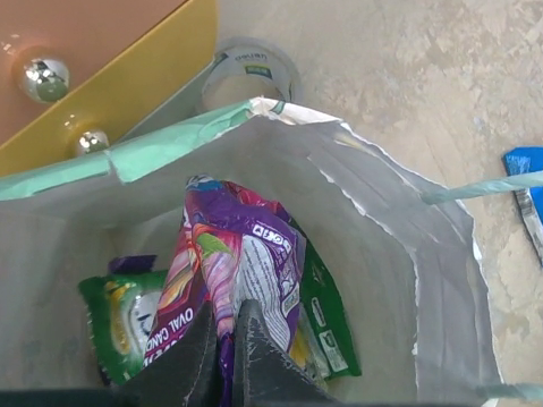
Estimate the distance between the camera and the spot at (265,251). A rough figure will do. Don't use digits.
Fifteen centimetres.
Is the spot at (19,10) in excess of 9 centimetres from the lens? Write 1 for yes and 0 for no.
1
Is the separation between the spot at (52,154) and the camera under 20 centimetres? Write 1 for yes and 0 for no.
0
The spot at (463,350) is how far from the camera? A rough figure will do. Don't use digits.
Sixteen centimetres.
